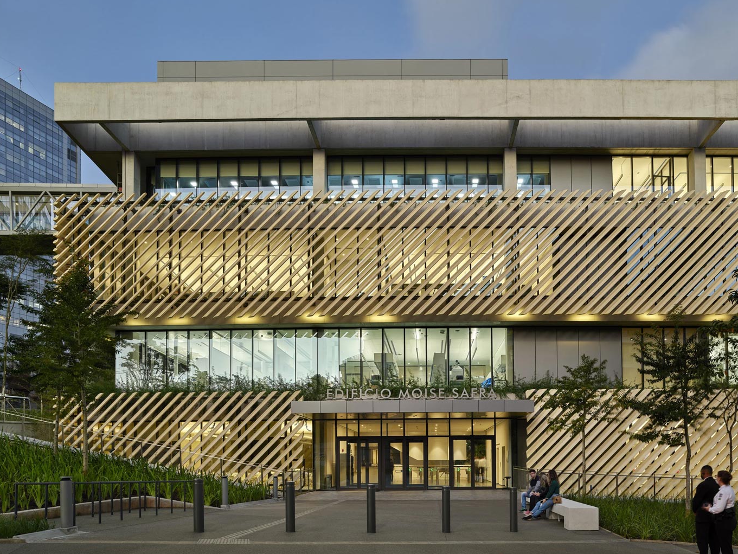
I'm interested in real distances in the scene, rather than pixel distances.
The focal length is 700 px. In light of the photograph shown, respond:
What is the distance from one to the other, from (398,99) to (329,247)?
704cm

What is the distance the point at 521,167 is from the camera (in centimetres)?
3244

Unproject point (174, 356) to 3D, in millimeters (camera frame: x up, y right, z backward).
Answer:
(-3412, -8331, -30346)

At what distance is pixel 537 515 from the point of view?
15324 mm

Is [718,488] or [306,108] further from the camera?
[306,108]

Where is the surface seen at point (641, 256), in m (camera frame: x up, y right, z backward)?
(0.82, 11.01, -28.19)

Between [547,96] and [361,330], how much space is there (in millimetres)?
12672

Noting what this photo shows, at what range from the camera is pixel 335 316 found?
93.2 ft

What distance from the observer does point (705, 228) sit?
28.0 metres

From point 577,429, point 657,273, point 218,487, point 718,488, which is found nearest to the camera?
point 718,488

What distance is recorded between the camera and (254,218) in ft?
95.2

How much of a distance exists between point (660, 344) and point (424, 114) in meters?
15.2

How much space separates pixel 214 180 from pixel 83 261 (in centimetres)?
1123

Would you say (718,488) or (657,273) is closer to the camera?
(718,488)

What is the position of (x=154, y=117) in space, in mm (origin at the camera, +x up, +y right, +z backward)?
(6773, -9111, -30182)

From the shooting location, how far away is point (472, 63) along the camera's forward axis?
116 ft

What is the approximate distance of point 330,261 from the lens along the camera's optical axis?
1126 inches

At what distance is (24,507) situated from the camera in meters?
13.6

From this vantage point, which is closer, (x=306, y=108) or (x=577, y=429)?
(x=577, y=429)

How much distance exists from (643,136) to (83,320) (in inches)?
972

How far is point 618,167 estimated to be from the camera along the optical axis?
32508 mm

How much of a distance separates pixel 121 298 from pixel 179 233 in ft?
11.5

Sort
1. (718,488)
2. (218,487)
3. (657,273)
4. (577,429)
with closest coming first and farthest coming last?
(718,488)
(218,487)
(577,429)
(657,273)
